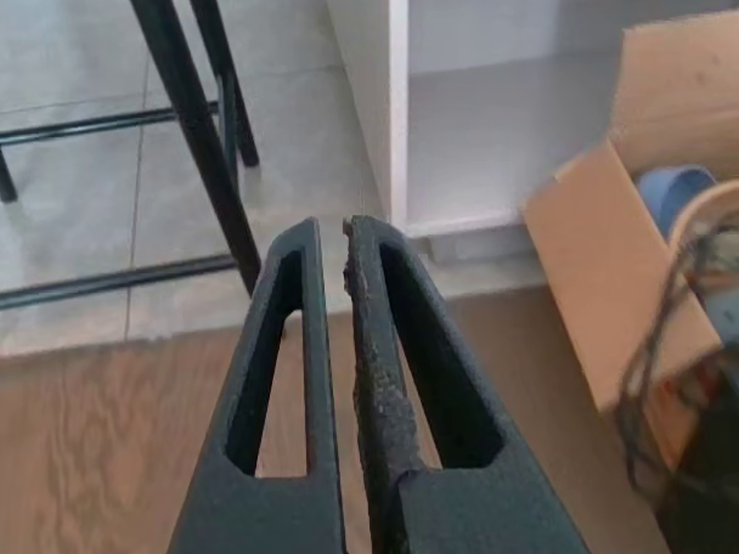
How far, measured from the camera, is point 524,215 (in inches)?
36.37

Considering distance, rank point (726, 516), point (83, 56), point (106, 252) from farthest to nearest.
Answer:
point (83, 56)
point (106, 252)
point (726, 516)

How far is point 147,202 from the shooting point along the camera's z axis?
118.2cm

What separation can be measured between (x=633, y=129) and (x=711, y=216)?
0.406ft

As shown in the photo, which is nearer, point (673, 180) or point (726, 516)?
point (726, 516)

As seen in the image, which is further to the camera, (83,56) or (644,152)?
(83,56)

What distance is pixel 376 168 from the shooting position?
1007 millimetres

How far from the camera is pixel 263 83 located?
4.592 feet

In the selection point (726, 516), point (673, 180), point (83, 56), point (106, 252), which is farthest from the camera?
point (83, 56)

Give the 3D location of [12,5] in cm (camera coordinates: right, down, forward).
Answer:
(-80.6, -61.5, 167.6)

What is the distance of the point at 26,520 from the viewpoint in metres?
0.82

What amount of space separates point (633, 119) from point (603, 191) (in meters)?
0.10

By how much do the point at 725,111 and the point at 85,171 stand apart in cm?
91.8

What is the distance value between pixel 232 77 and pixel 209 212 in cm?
20.7

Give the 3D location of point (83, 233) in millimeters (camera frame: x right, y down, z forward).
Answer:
(-432, -65, 1139)

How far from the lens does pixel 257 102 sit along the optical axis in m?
1.36

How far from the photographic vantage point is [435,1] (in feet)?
3.67

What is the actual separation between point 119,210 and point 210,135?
0.43 meters

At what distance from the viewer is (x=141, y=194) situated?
1196 millimetres

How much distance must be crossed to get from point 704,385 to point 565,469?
0.670 ft

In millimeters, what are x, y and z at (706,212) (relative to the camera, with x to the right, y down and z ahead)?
(343, -67, 848)

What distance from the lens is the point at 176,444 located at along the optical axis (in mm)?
885

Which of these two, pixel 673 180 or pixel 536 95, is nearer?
pixel 673 180
